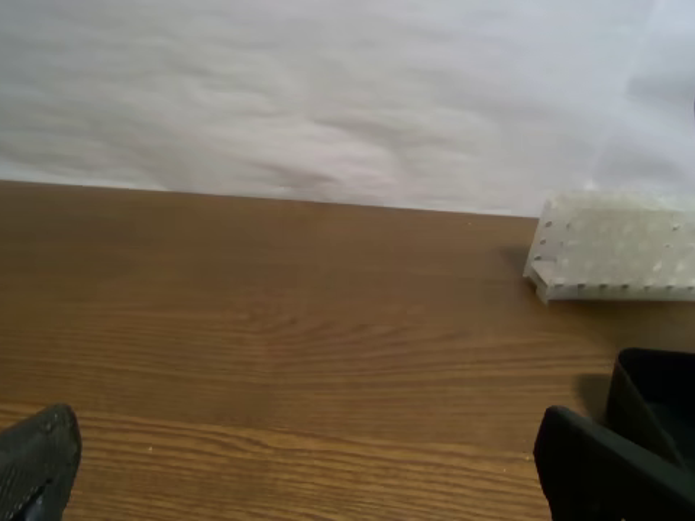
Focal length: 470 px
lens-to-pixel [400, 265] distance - 50 centimeters
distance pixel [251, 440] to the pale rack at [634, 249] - 38 centimeters
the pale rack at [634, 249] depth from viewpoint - 45 centimeters
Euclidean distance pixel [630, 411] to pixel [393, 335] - 17 centimeters
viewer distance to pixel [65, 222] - 54 centimeters
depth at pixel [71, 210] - 56 centimeters
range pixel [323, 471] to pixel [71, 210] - 48 centimeters
